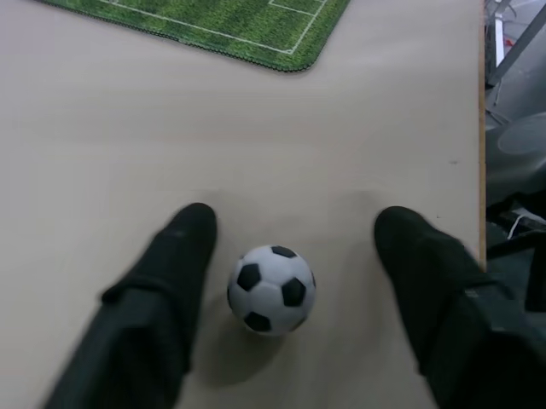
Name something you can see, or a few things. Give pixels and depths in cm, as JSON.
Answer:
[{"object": "ball", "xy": [271, 289], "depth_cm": 8.2}]

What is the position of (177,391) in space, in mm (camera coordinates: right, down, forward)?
(-21, 40, 72)

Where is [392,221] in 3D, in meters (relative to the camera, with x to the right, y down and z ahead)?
(0.035, 0.005, 0.099)

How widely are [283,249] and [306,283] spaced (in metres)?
0.011

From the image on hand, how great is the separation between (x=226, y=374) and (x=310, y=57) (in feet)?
0.525

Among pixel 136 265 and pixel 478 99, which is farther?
pixel 478 99

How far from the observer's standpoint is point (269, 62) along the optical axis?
17.8 cm

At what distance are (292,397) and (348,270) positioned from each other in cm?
4.0

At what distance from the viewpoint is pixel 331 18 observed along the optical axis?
0.677ft

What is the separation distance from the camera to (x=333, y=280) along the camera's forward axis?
0.338 ft

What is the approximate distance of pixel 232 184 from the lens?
0.415ft

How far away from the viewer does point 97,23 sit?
0.194 m

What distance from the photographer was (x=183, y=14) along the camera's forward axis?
205mm

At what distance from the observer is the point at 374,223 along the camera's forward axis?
0.111m

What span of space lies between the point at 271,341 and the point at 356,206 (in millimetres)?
56

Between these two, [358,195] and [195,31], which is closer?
[358,195]

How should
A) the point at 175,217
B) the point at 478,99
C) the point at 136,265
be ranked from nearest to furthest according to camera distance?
1. the point at 136,265
2. the point at 175,217
3. the point at 478,99

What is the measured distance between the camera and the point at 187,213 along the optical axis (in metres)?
0.103
